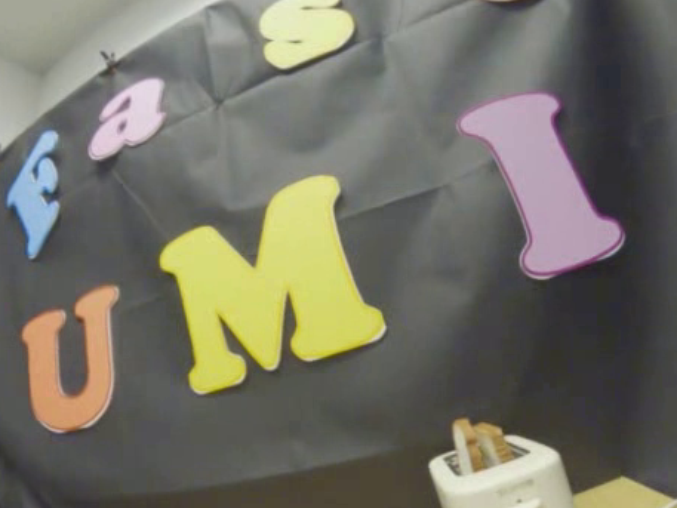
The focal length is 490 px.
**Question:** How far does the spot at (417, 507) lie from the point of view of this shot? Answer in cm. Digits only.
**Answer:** 59.9

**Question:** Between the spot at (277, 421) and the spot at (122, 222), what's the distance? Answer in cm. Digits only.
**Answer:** 56.7

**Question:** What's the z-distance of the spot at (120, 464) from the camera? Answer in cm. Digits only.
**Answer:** 74.9

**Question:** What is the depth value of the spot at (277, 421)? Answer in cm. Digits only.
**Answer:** 68.7

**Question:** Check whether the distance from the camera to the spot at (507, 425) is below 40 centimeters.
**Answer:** no

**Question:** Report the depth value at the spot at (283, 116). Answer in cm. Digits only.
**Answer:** 86.0

